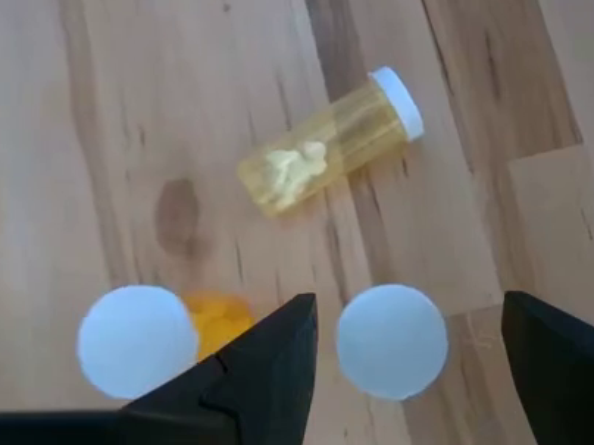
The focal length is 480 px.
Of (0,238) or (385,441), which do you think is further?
(0,238)

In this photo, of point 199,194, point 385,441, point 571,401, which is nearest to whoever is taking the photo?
point 571,401

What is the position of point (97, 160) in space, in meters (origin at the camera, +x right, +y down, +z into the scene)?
(-0.074, -0.023, 0.194)

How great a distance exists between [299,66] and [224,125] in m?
0.036

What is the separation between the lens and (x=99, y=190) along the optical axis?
0.192 m

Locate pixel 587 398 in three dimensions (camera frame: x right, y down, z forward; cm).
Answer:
(4.4, 2.7, 6.6)

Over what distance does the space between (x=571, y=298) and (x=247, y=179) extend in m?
0.122

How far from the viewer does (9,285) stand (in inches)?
7.63

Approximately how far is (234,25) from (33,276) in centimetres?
12.1

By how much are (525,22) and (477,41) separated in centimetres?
2.0

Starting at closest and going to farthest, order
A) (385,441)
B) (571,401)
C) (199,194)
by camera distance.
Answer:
(571,401), (385,441), (199,194)

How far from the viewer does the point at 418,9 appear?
0.177 m

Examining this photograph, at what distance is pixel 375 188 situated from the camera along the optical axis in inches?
6.73

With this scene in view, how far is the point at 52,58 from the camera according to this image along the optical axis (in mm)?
204

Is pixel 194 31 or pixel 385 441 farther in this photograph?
pixel 194 31

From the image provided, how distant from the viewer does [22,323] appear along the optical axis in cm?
19.1

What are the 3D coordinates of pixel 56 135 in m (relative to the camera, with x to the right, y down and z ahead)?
(-0.091, -0.033, 0.199)

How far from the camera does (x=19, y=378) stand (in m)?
0.188

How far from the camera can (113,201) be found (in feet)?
0.624

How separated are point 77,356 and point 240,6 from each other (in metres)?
0.145

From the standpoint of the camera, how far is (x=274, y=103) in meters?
0.183

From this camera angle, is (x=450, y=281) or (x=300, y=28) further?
(x=300, y=28)

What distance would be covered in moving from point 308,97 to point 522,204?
8.8cm
